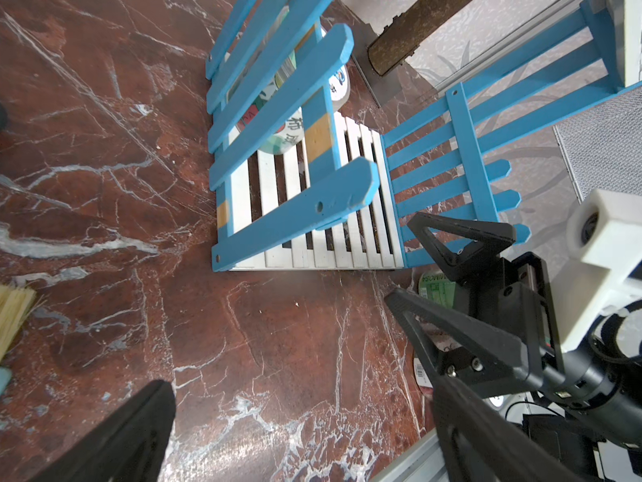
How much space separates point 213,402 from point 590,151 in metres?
0.779

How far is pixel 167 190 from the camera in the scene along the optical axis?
0.219 metres

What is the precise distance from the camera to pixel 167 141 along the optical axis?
0.228 m

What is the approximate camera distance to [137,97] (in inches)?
8.60

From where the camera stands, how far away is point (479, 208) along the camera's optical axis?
1.134ft

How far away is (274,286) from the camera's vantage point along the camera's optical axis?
10.60 inches

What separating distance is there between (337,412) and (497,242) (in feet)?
0.713

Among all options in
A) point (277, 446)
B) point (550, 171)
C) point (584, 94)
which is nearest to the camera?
point (277, 446)

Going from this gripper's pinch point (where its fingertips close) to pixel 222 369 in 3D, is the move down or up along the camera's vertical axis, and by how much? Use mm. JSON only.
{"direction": "down", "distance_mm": 48}

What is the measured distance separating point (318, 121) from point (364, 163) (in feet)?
0.157

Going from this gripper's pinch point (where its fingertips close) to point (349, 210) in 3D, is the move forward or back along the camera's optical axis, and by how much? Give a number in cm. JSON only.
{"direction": "forward", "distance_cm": 3.1}

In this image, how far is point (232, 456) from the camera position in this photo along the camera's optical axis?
20.6cm

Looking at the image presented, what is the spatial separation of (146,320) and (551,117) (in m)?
0.429

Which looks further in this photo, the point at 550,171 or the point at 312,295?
the point at 550,171

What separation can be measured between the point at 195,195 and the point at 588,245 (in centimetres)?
27.1

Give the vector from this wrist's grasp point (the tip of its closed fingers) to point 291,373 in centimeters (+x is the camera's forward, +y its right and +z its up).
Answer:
(16.4, -2.3, -6.9)

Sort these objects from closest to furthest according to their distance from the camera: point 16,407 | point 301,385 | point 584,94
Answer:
1. point 16,407
2. point 301,385
3. point 584,94

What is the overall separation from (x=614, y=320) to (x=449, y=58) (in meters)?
0.773

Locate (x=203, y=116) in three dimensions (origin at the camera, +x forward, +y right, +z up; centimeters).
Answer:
(25.8, -11.7, 11.4)

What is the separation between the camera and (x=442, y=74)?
0.803 m

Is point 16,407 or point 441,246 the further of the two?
point 441,246

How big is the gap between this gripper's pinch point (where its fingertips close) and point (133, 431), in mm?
51

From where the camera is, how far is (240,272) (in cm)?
24.7

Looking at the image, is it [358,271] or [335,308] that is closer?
[335,308]

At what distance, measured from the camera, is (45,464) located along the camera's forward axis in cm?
13.9

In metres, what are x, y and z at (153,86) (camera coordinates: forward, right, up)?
(0.231, -0.150, 0.130)

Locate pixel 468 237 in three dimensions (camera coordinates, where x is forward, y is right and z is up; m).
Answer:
(0.236, 0.122, 0.003)
